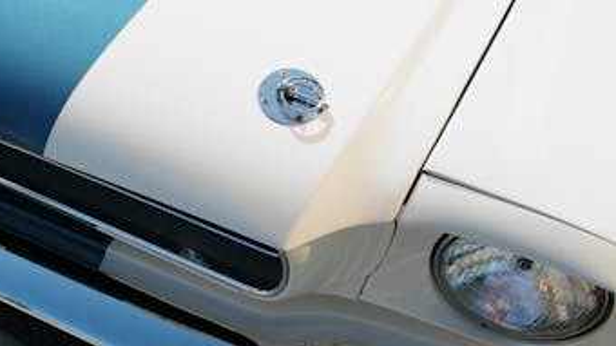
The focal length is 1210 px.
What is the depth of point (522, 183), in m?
1.210
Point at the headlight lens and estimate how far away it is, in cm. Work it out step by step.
Pixel: (517, 292)
Endpoints: (433, 263), (600, 319)
Apparent size = sqrt((600 - 433)^2 + (319 - 263)^2) = 176 px
Physical size: about 18.2 cm
Depth = focal length * physical size / apparent size = 1210 * 18.2 / 176 = 125.1 cm
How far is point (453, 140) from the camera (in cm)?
123.9
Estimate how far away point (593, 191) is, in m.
1.205
